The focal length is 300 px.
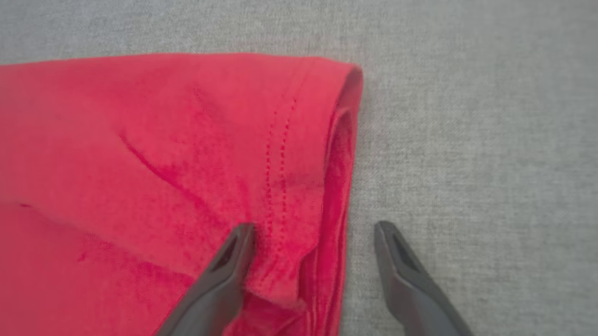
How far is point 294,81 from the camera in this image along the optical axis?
3.86 inches

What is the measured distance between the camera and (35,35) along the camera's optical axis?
171mm

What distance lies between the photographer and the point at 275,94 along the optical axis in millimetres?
98

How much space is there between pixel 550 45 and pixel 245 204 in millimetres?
115

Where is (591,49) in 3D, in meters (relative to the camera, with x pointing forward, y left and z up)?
(0.096, -0.096, 0.039)

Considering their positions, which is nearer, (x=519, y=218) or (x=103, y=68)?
(x=519, y=218)

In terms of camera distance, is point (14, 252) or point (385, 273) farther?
point (14, 252)

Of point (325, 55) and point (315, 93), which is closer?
point (315, 93)

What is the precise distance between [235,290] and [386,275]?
0.136 feet

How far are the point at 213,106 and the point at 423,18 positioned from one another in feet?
0.27

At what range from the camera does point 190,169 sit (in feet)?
0.36

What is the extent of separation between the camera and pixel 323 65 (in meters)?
0.10

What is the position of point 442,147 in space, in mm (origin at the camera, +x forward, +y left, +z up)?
(95, -45, 7)

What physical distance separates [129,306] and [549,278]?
0.438 ft

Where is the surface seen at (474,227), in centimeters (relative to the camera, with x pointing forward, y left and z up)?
(8.4, -5.1, -1.7)

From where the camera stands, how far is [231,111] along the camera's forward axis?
0.10m

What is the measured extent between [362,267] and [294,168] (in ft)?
0.12

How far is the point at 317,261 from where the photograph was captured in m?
0.09

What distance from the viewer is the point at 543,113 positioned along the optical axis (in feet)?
0.30

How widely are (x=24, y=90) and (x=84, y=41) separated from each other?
36 mm

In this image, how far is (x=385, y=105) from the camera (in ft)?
0.34
